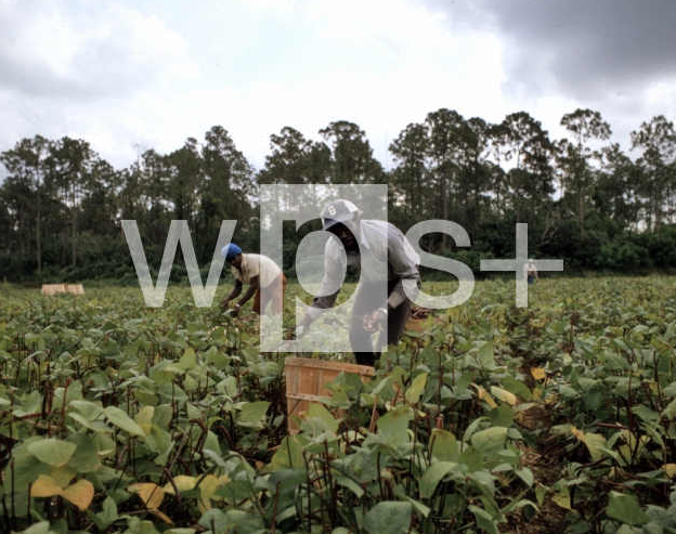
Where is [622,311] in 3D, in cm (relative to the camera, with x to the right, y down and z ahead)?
(293, 46, 524)

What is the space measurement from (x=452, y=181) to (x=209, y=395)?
1795 inches

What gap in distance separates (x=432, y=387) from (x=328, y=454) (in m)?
0.89

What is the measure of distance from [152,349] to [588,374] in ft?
8.03

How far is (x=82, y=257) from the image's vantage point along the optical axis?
4233 centimetres

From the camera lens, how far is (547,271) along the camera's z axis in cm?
3553

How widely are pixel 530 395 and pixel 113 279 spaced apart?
3809 centimetres

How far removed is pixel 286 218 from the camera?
3935 centimetres

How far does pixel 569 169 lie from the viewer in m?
43.6

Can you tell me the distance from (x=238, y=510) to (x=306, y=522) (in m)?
0.19

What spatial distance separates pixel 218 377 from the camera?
2540 millimetres

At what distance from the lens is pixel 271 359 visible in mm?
3314

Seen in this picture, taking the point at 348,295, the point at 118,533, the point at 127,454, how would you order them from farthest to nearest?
the point at 348,295 → the point at 127,454 → the point at 118,533

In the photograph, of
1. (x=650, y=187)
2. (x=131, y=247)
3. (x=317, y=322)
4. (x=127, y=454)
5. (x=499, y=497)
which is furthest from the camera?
(x=650, y=187)

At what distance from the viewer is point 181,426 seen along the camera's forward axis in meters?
1.83

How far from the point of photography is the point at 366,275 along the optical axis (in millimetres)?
4082

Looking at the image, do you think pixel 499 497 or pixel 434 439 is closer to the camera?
pixel 434 439

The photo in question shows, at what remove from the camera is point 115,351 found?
2.76m

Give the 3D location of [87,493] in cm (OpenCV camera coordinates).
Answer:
(-54, 49, 110)

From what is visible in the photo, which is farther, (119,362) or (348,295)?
(348,295)

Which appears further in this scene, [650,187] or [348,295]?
[650,187]

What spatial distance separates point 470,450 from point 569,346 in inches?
138

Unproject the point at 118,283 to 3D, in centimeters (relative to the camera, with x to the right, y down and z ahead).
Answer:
(-1508, 112, 3497)
